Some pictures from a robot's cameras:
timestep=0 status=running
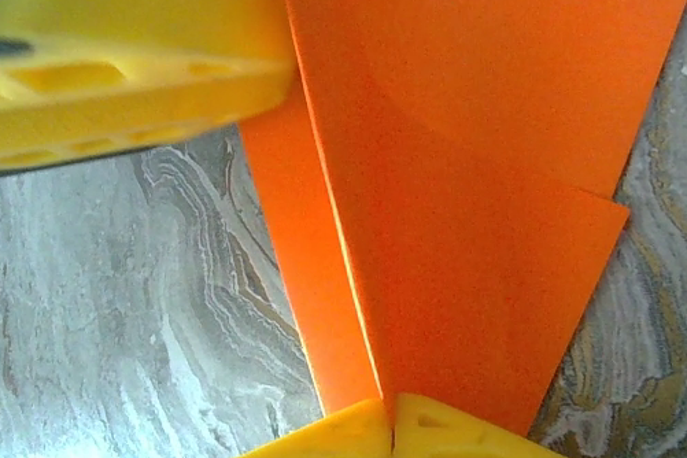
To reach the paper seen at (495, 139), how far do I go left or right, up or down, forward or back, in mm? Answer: 19 millimeters right / 44 millimeters up / 25 millimeters forward
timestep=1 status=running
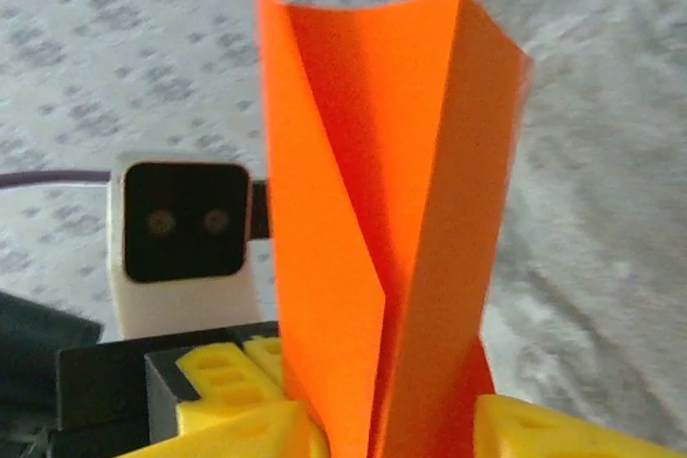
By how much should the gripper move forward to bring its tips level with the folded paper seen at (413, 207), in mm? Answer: about 17 millimeters
